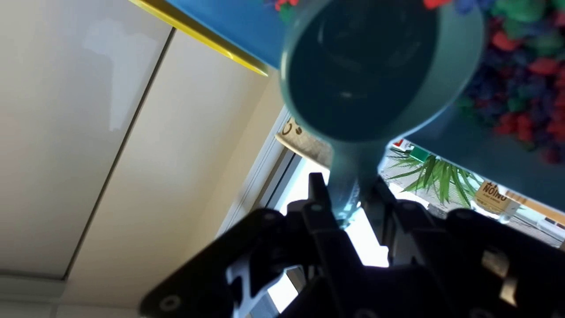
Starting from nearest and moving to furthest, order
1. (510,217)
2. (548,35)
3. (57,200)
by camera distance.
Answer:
(548,35) < (510,217) < (57,200)

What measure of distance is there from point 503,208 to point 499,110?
361mm

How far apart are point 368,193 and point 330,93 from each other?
2.12 inches

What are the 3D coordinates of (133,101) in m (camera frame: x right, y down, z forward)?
(-0.703, -0.273, 1.503)

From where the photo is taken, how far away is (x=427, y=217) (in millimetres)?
122

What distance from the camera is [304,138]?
0.28 m

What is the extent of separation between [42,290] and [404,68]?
1969mm

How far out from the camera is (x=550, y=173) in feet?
0.41

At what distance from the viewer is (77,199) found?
152.0 cm

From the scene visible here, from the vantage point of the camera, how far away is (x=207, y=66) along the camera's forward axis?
163.1cm

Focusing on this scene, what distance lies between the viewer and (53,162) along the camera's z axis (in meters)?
1.42

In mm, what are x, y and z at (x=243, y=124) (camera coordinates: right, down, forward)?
(-237, -204, 1841)

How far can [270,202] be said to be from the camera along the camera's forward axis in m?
1.76

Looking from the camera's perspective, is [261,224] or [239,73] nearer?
[261,224]

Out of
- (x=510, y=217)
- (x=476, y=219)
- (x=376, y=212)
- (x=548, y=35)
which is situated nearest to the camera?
(x=548, y=35)

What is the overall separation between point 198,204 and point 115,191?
434 mm

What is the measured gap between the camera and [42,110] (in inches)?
52.45

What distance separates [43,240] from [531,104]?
73.79 inches

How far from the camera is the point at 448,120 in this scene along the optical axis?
149 mm

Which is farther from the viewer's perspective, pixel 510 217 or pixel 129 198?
pixel 129 198

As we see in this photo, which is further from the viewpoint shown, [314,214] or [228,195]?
[228,195]

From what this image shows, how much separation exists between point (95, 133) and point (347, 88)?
1.60 m

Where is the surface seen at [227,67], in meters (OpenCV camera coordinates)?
(-0.302, -0.484, 1.686)
